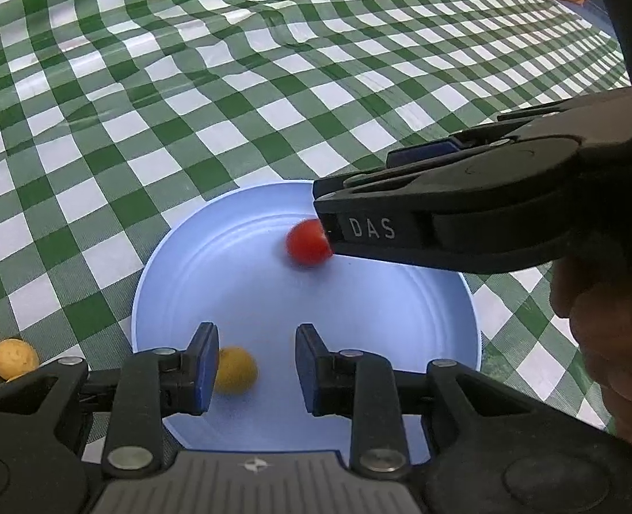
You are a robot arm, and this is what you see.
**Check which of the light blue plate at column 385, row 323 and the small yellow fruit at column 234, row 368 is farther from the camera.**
the light blue plate

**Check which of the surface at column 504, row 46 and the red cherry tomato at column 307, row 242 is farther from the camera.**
the surface at column 504, row 46

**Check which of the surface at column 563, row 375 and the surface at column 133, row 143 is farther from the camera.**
the surface at column 133, row 143

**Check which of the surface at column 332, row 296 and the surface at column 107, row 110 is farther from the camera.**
the surface at column 107, row 110

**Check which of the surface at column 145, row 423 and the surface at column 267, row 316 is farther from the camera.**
the surface at column 267, row 316

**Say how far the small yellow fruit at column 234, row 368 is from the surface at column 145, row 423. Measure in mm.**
143 mm

